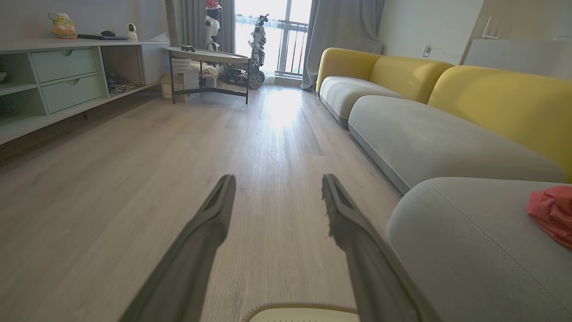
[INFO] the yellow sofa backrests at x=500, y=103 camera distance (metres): 1.16
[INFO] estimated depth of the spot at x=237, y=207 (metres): 0.90
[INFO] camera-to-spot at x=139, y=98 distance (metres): 2.14
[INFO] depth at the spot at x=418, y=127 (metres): 1.04
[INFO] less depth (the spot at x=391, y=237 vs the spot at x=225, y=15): spot at x=391, y=237
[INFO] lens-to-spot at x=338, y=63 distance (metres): 2.90
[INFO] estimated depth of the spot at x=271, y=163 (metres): 1.27
